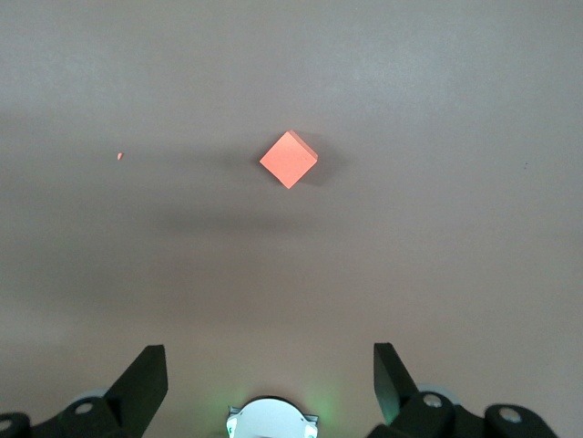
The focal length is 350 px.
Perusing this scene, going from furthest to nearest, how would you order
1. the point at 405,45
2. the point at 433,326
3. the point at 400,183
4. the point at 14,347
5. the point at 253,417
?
the point at 14,347, the point at 253,417, the point at 433,326, the point at 400,183, the point at 405,45

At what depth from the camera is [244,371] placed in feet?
2.326

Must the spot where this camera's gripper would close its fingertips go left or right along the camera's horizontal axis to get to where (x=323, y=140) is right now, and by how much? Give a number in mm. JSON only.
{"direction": "right", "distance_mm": 58}

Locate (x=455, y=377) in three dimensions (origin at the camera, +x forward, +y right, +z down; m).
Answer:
(0.668, 0.308, 0.299)

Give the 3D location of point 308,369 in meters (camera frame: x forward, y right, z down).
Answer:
(0.693, 0.029, 0.293)

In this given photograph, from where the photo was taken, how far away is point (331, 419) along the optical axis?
72.6 cm

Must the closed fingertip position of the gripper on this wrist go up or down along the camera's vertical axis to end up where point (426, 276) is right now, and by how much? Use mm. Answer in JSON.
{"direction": "down", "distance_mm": 38}

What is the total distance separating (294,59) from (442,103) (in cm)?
23.0

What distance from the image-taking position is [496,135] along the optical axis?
0.531 metres

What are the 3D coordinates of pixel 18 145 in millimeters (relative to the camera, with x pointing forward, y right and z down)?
(605, -477, -130)

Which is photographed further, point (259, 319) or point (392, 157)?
point (259, 319)

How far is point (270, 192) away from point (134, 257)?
0.943 ft

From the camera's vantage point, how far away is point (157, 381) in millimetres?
141

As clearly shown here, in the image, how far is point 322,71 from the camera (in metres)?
0.526

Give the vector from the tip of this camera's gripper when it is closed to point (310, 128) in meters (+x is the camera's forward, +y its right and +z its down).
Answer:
(0.389, 0.036, -0.204)

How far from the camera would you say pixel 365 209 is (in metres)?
0.585

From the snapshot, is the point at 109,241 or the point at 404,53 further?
the point at 109,241

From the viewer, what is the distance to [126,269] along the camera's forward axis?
2.170 feet

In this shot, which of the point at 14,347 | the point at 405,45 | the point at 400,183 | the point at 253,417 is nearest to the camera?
the point at 405,45

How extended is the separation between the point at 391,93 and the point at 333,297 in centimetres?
35.7

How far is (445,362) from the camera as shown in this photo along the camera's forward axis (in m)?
0.660

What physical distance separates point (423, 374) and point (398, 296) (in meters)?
0.178

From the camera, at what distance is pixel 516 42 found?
0.491 meters

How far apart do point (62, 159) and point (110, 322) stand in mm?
327

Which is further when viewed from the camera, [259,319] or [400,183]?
[259,319]

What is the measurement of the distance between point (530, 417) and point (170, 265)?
629mm

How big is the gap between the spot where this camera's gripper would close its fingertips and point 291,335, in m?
0.533
